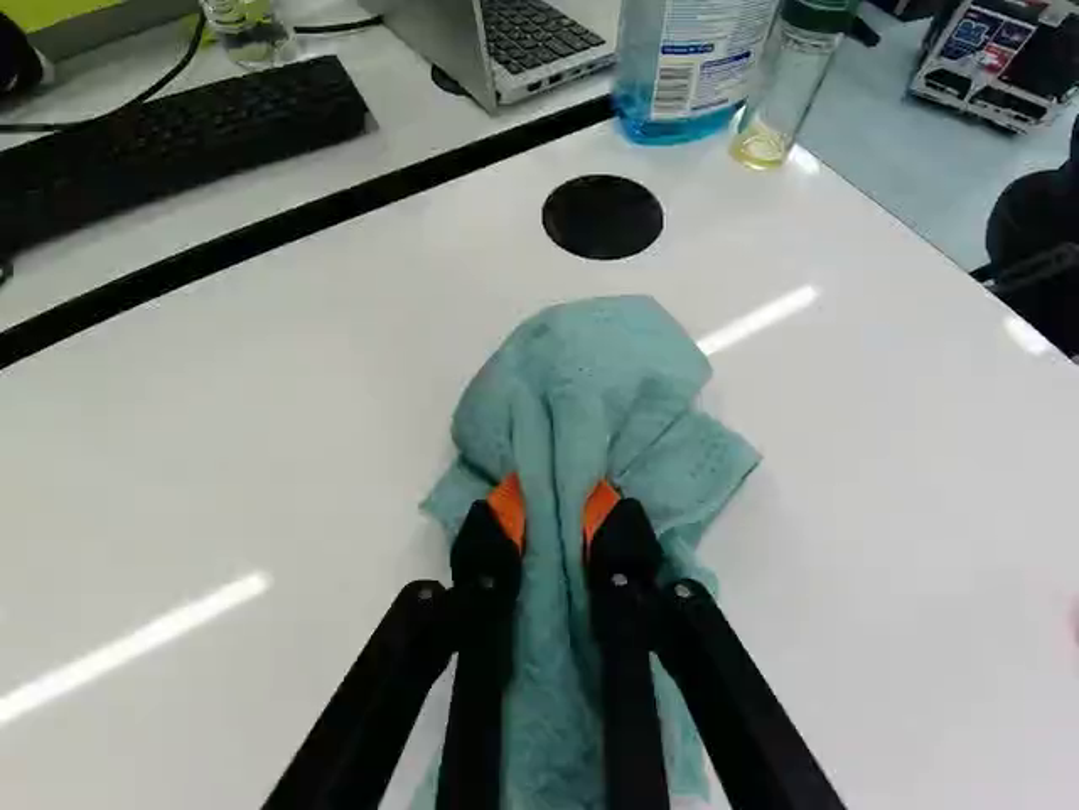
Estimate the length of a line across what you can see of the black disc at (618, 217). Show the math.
Real size: about 8.8 cm
Opposite edges: (543, 217), (661, 217)
Apparent size = 661 - 543 = 118 px
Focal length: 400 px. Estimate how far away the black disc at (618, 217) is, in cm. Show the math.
Depth = focal length * real size / apparent size = 400 * 8.8 / 118 = 29.8 cm
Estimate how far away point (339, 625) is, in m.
0.189
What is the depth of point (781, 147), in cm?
31.1
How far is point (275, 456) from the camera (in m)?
0.224
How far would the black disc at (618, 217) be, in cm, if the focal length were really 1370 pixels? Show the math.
Depth = focal length * real size / apparent size = 1370 * 8.8 / 118 = 102.2 cm
